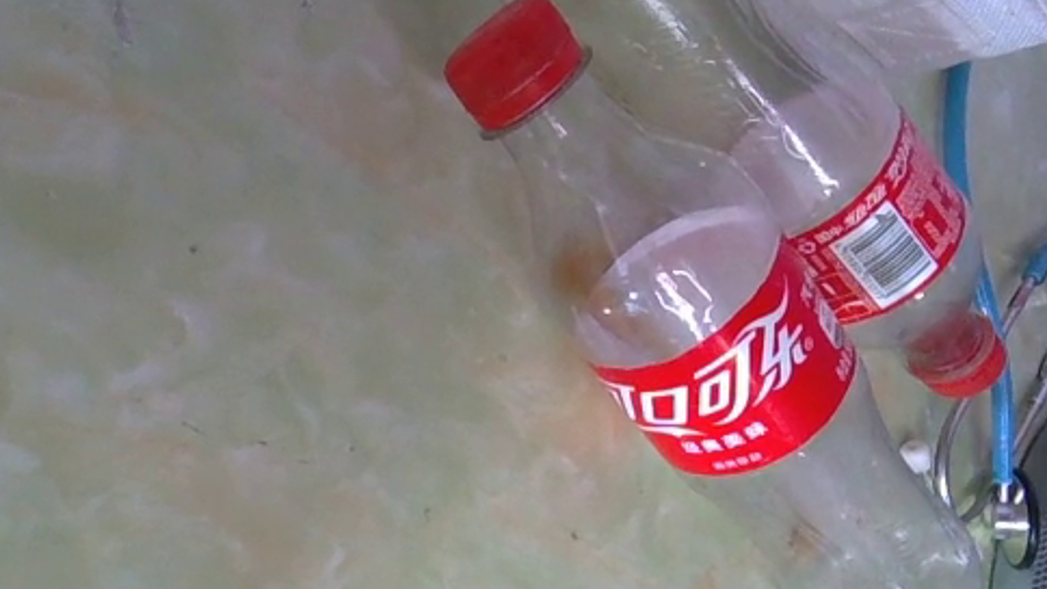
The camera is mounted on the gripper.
depth of the red cap at [522, 57]: 18.8 centimeters
camera-to-bottle at [704, 323] distance: 20.5 centimeters
the red cap at [522, 57] width estimate: 2.9 centimeters
